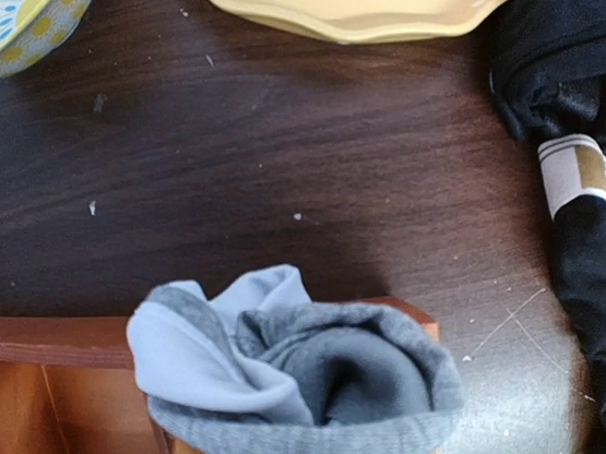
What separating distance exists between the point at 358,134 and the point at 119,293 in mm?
123

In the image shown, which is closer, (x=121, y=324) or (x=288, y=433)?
(x=288, y=433)

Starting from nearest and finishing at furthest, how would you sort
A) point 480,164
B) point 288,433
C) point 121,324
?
point 288,433 → point 121,324 → point 480,164

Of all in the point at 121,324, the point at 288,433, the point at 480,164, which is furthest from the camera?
the point at 480,164

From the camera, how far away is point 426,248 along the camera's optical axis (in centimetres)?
14.8

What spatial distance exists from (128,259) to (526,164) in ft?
0.61

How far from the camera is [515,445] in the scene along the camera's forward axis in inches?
5.82

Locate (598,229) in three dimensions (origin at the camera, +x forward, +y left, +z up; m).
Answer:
(0.108, -0.112, -0.001)

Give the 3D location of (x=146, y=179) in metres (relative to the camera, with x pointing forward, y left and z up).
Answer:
(0.146, 0.066, 0.020)

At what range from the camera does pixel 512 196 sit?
0.489ft

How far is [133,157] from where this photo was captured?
145 mm

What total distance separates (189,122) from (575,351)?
0.22m

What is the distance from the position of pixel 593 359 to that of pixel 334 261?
5.83 inches

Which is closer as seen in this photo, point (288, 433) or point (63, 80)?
point (288, 433)

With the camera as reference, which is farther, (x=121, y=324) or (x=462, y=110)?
(x=462, y=110)

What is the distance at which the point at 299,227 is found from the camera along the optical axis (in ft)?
0.48

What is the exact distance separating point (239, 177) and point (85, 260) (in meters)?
0.08

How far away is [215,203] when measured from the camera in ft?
0.48

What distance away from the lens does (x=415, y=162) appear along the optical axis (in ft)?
0.49

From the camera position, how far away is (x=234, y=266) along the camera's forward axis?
0.479 ft

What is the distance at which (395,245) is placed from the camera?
148mm

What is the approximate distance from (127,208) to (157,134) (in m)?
0.03

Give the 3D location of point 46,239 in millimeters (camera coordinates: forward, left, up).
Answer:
(144, 121, -6)
